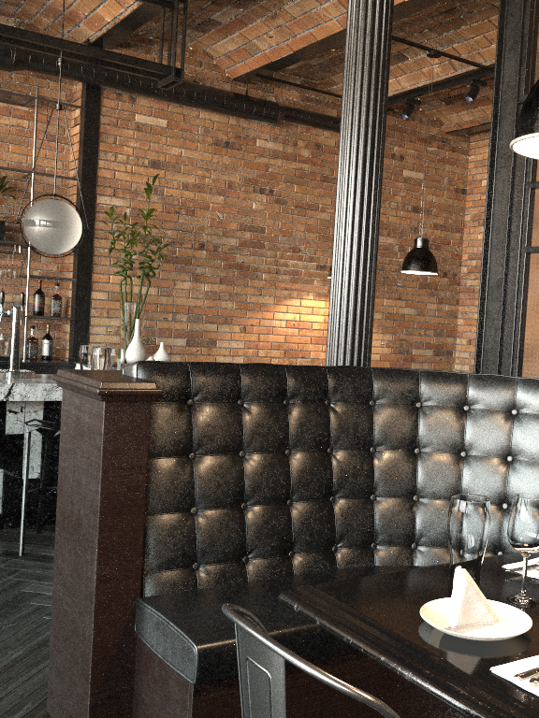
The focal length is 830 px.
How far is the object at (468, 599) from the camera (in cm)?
172.2
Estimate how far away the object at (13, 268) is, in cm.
660.0
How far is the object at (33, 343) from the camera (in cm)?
681.5
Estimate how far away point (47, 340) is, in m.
6.86
